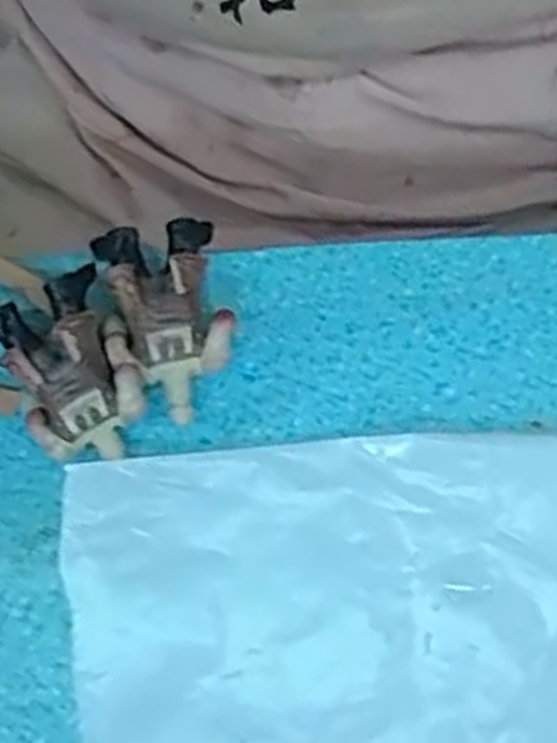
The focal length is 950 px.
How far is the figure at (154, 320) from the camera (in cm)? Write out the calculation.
Edges: (111, 229), (188, 422)
True span ≈ 6.2 cm
Span in pixels = √((188 - 111)² + (422 - 229)²) = 208 px
Depth = focal length × true span / span in pixels = 950 × 6.2 / 208 = 28.3 cm
